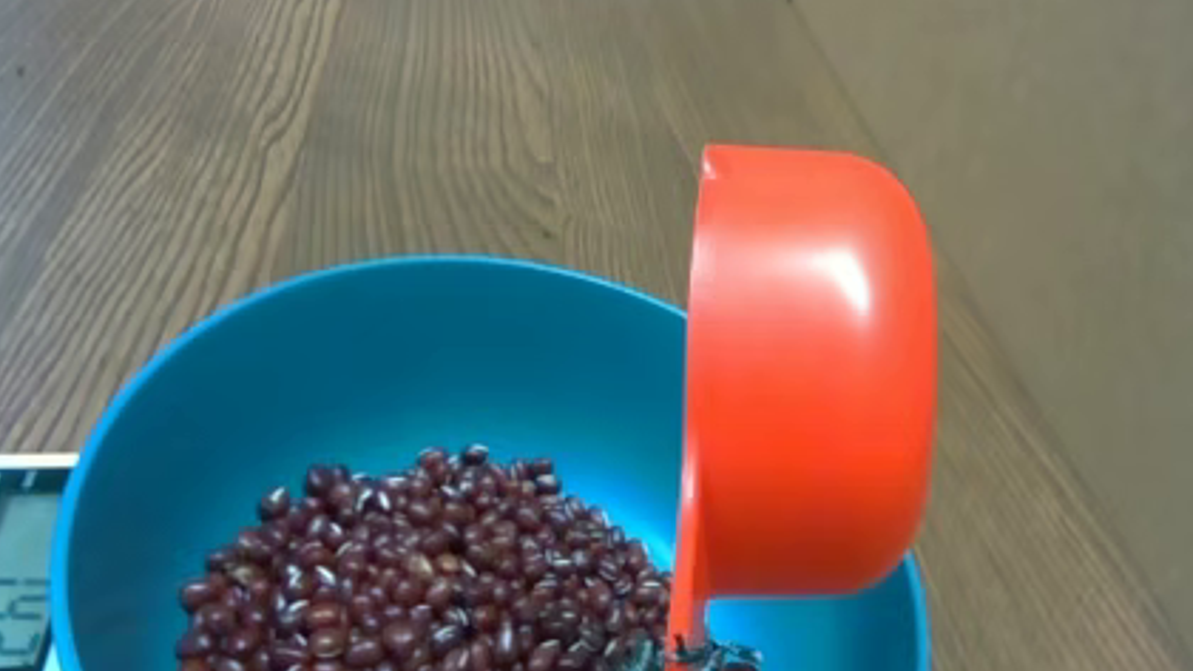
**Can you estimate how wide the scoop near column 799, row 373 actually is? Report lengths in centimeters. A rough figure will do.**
3 centimeters

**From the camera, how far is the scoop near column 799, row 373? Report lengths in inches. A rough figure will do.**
4 inches

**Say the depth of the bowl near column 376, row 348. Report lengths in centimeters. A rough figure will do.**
23 centimeters

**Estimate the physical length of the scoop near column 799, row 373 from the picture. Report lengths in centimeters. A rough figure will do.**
5 centimeters

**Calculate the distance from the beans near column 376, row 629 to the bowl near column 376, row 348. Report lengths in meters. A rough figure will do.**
0.07 meters

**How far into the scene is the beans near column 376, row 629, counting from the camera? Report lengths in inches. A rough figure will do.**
8 inches

